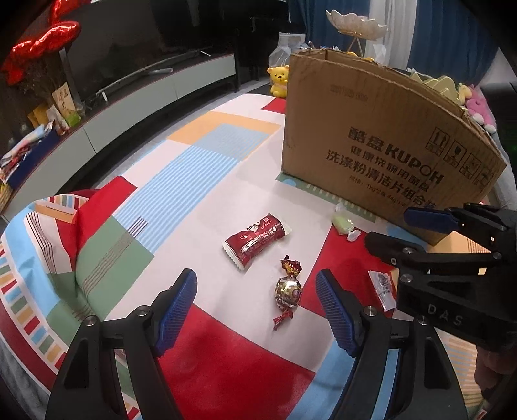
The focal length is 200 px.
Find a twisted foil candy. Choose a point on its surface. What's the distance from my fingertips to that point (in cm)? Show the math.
Where the fingertips would meet: pixel (255, 271), depth ≈ 13.1 cm
Twisted foil candy: pixel (288, 289), depth ≈ 14.9 cm
Forward = object depth - fingertip depth = 14.9 - 13.1 = 1.8 cm
Right of the fingertips ≈ 2.5 cm
Down from the fingertips ≈ 2.1 cm
Distance = √(forward² + right² + down²) = √(1.8² + 2.5² + 2.1²) = 3.7 cm
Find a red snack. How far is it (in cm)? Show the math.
Location: (243, 245)
Opposite edges: (230, 258), (278, 219)
Size in pixels = √((278 - 230)² + (258 - 219)²) = 62 px
True size ≈ 5.8 cm
Distance from the camera = focal length × true size / size in pixels = 200 × 5.8 / 62 = 18.7 cm
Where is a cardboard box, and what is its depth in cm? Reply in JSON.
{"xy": [370, 134], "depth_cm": 14.4}
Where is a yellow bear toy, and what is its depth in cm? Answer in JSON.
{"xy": [279, 73], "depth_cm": 38.0}
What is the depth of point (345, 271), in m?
0.173
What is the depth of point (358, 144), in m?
0.159
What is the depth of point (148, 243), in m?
0.197
